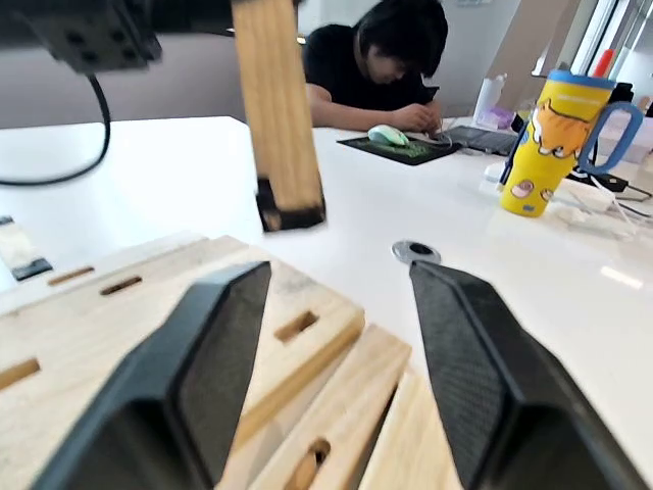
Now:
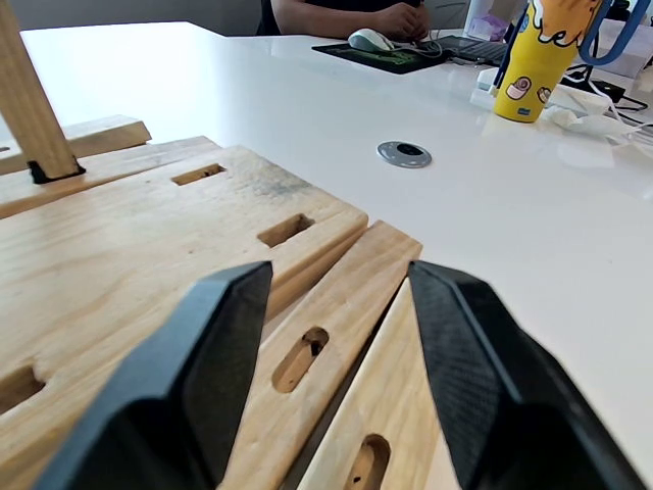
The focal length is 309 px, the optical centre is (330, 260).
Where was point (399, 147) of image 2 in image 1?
[411, 246]
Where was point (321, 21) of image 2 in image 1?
[346, 118]
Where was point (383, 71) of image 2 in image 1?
[398, 164]
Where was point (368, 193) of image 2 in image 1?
[378, 290]
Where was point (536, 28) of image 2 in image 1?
[535, 142]
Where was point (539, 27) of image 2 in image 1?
[538, 142]
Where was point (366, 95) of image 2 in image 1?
[382, 188]
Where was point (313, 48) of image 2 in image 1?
[337, 142]
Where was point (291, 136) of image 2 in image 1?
[313, 230]
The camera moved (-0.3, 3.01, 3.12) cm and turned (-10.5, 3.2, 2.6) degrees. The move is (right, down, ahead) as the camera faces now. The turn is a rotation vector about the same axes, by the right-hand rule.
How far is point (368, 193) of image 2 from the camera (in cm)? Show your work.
Same point in image 1: (378, 290)
Lens distortion: small
Without the rotation = (378, 290) rotated by (10.5, -3.2, -2.6) degrees = (360, 231)
Parallax in y = 231 - 193 = 38 px
Pixels from centre = 231 - 260 = -29 px
Depth = (focal length * move down - pixels from centre * move ahead) / parallax = (309 * 3.01 - (-29) * 3.12) / 38 = (930.09 - (-90.48)) / 38 = 1020.57 / 38 = 26.9 cm
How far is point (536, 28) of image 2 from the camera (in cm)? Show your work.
Same point in image 1: (535, 142)
Lens distortion: small
Without the rotation = (535, 142) rotated by (10.5, -3.2, -2.6) degrees = (522, 67)
Parallax in y = 67 - 28 = 39 px
Pixels from centre = 67 - 260 = -193 px
Depth = (focal length * move down - pixels from centre * move ahead) / parallax = (309 * 3.01 - (-193) * 3.12) / 39 = (930.09 - (-602.16)) / 39 = 1532.25 / 39 = 39.3 cm
